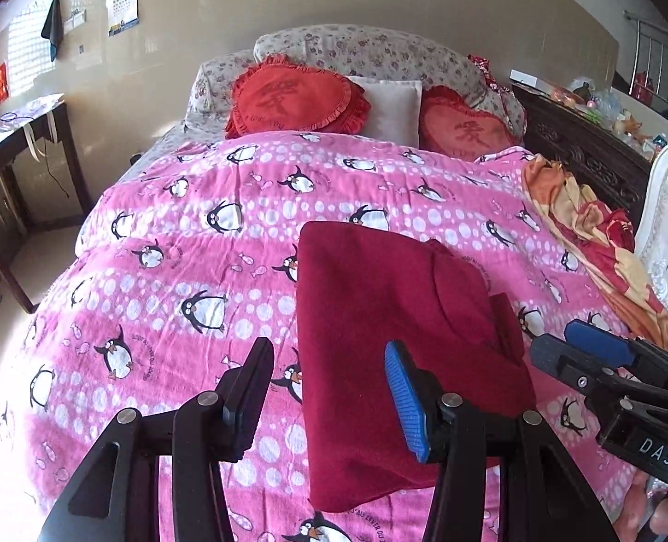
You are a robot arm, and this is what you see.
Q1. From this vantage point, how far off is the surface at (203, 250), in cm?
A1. 33.2 centimeters

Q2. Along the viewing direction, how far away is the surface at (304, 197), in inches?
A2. 14.5 inches

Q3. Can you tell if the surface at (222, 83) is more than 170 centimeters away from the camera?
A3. no

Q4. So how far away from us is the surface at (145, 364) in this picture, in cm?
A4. 22.1 centimeters

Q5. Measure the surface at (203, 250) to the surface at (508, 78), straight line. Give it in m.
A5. 1.687 meters

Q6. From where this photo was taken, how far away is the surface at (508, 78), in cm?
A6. 106.0 centimeters

